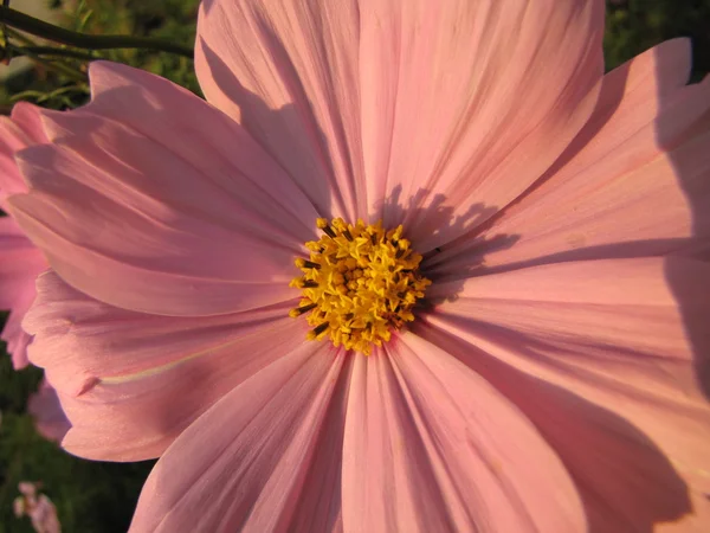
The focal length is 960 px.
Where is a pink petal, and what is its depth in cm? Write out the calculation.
Position in the image: (162, 203)
Edges: (30, 148), (292, 269)
Apparent span = √((292 - 30)² + (269 - 148)²) = 289 px
Actual span ≈ 3.0 cm
Depth = focal length · actual span / apparent span = 960 · 3.0 / 289 = 10.0 cm
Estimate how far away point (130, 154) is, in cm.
9.8
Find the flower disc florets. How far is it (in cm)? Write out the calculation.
Position in the image: (359, 283)
Edges: (331, 340), (385, 230)
Apparent span = √((385 - 331)² + (340 - 230)²) = 123 px
Actual span ≈ 1.3 cm
Depth = focal length · actual span / apparent span = 960 · 1.3 / 123 = 10.1 cm
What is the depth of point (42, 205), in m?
0.094
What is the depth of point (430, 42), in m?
0.097
